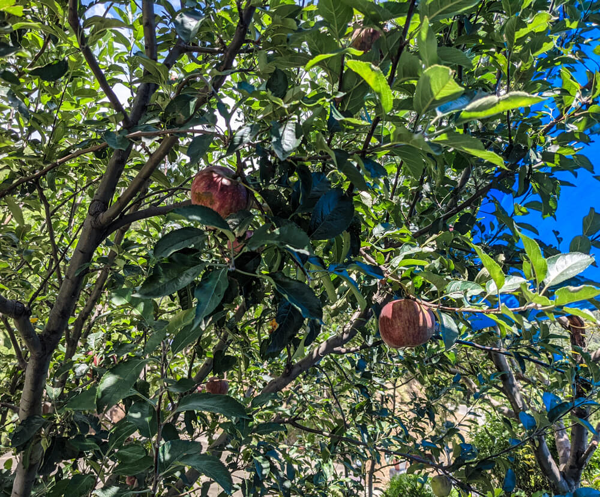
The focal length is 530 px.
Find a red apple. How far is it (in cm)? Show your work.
Pixel: (219, 190)
Edges: (194, 179), (249, 204)
Size in the image = √((249 − 194)² + (204 − 179)²) = 60 px
True size ≈ 8.4 cm
Depth = focal length × true size ÷ size in the image = 530 × 8.4 ÷ 60 = 74.2 cm
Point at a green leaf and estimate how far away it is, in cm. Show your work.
Pixel: (497, 105)
Edges: (460, 113), (544, 98)
Size in the image = √((544 − 460)² + (113 − 98)²) = 85 px
True size ≈ 8.4 cm
Depth = focal length × true size ÷ size in the image = 530 × 8.4 ÷ 85 = 52.4 cm
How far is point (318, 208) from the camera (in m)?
0.649
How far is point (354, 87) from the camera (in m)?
0.660
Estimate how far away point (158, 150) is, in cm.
84.0
